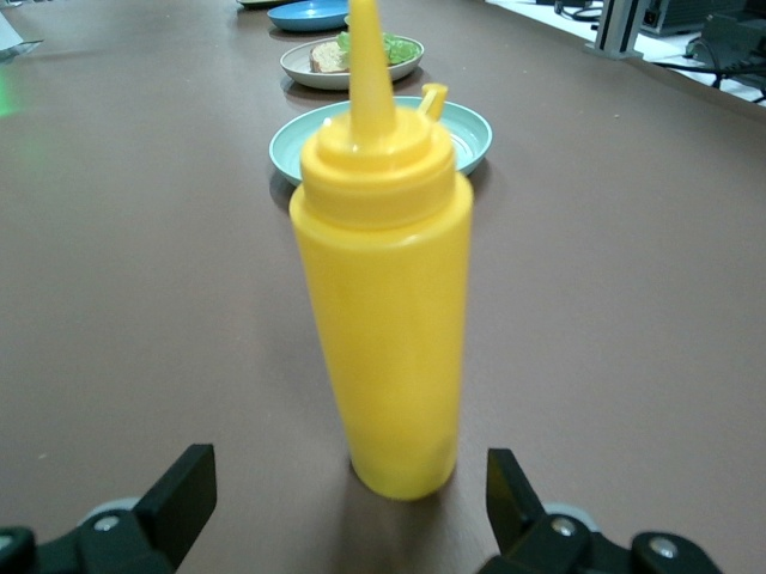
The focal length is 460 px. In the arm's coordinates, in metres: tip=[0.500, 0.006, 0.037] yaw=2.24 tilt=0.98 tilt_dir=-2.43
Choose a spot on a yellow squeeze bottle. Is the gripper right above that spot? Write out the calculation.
Yellow squeeze bottle: at (381, 203)
Going straight down, the gripper lands at: (367, 511)
Gap right in the picture ≈ 0.017 m
Gap up in the picture ≈ 0.003 m
Picture right, in the arm's axes = (cos(yaw), sin(yaw)) = (cos(2.24), sin(2.24)) = (-0.620, 0.784)
Picture up, in the arm's axes = (-sin(yaw), cos(yaw)) = (-0.784, -0.620)
Move = gap right · picture right + gap up · picture up = 0.017 · (-0.620, 0.784) + 0.003 · (-0.784, -0.620) = (-0.013, 0.011) m
New position = tip + move = (0.500, 0.006) + (-0.013, 0.011) = (0.487, 0.017) m
Distance to move = √((-0.013)² + 0.011²) = 0.017 m
Lined up (within 0.02 m)? 0.017 < 0.02, so yes
